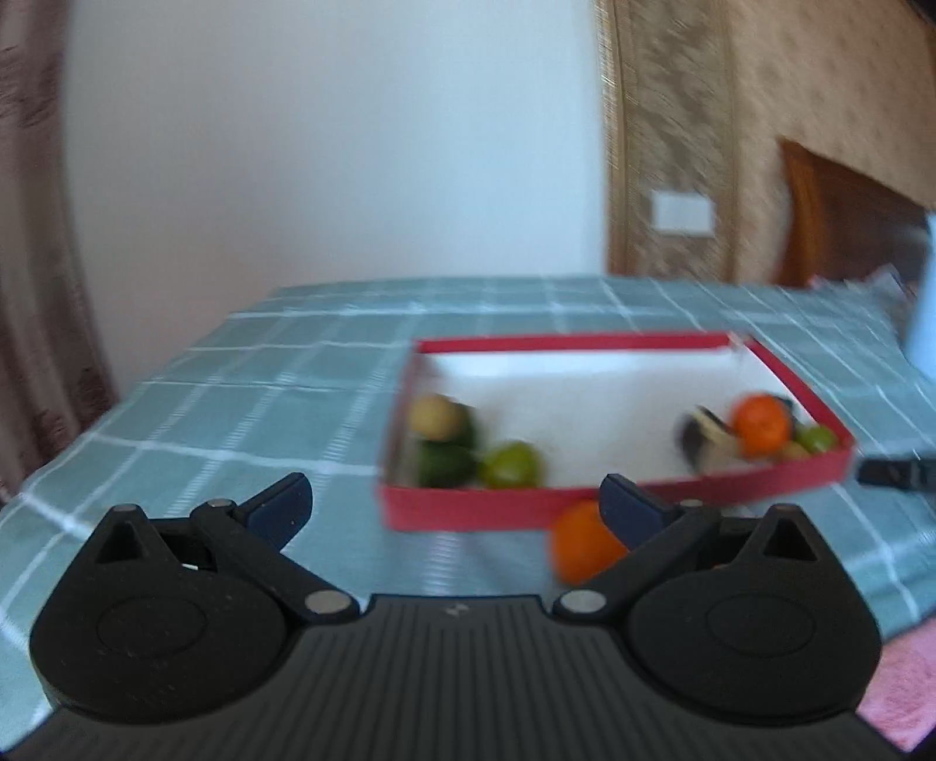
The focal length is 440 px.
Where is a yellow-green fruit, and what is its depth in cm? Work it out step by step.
Pixel: (437, 418)
Endpoints: (412, 405), (462, 432)
Apparent size = sqrt((462 - 412)^2 + (432 - 405)^2) = 57 px
Actual size ≈ 3.2 cm
Depth = focal length * actual size / apparent size = 440 * 3.2 / 57 = 24.7 cm
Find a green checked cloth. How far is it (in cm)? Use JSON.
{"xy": [293, 384], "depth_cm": 38.9}
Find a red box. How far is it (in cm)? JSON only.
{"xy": [580, 389], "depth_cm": 34.8}
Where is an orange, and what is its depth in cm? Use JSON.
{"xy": [761, 421], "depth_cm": 22.9}
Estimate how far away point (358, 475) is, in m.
0.274
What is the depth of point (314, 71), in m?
0.699
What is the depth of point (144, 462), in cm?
27.9
